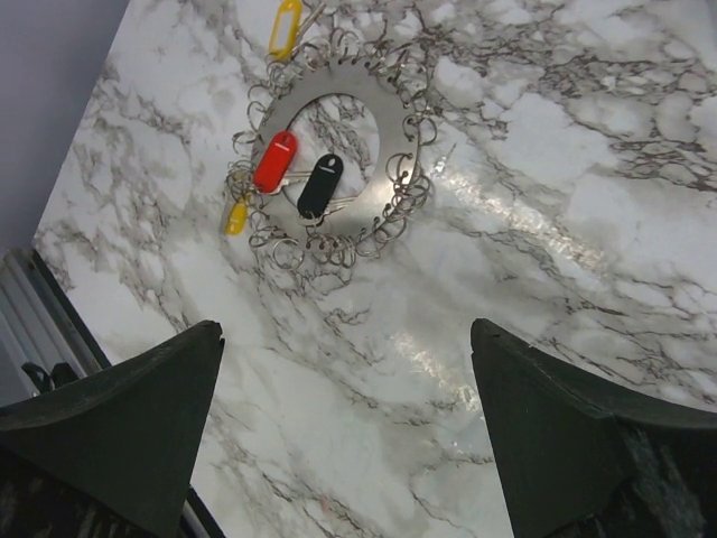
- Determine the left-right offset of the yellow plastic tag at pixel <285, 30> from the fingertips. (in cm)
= left 5.1
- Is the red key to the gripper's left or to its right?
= left
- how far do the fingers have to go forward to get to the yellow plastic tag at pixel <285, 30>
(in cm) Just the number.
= 28.0
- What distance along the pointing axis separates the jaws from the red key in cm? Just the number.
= 19.2
